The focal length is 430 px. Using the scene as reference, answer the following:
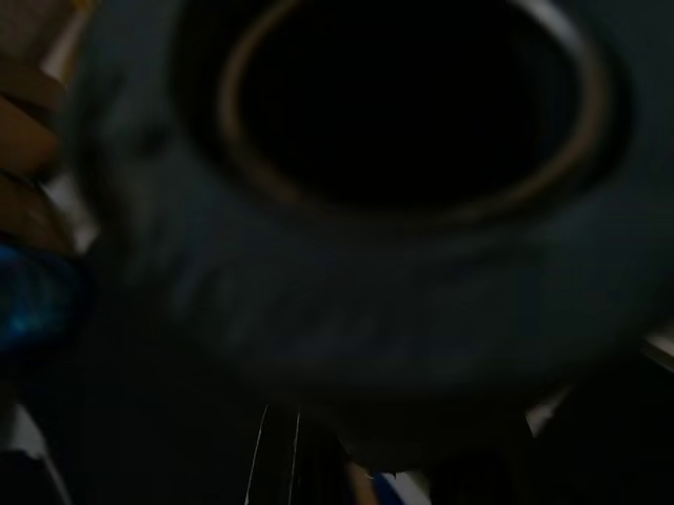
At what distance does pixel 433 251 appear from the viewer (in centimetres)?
6.9

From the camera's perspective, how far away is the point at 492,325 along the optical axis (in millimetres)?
55

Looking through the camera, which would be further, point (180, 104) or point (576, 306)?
point (180, 104)

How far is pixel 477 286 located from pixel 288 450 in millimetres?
41

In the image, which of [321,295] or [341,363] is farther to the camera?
[321,295]

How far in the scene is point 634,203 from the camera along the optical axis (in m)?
0.054

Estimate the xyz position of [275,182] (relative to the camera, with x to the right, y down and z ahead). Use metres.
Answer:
(-0.011, -0.011, 0.072)

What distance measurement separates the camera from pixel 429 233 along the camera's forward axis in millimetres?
86

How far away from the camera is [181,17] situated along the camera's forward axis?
0.068 m

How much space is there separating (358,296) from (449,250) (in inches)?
0.86

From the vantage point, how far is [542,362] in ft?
0.270

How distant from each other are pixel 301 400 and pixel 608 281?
0.049 metres

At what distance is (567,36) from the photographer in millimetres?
49

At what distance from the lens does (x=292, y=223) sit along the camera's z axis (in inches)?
2.86

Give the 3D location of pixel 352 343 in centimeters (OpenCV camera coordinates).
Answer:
(0.2, 1.4, 6.2)

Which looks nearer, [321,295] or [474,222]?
[474,222]

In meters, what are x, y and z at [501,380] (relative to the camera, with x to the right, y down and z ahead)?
(0.021, 0.017, 0.055)

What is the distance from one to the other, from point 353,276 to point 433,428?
27 millimetres

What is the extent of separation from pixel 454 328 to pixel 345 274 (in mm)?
16

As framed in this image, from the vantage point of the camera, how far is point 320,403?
68 millimetres

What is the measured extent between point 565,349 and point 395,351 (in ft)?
0.134
